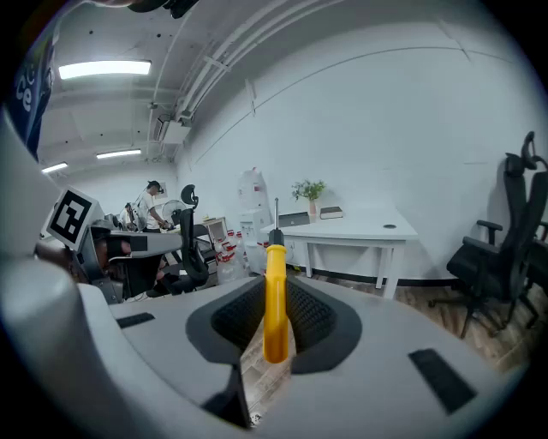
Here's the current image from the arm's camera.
Measured from the camera, the spot at (217, 173) is 231.0 centimetres away.
In the comparison between the spot at (362, 129) and the spot at (271, 268), the closer to the camera is the spot at (271, 268).
In this photo, of the spot at (186, 159) and the spot at (315, 199), the one closer to the camera is the spot at (315, 199).
distance from the spot at (315, 199) to the spot at (186, 159) is roughly 408.0 centimetres
Of the spot at (386, 159) and the spot at (265, 193), the shallower in depth is the spot at (386, 159).
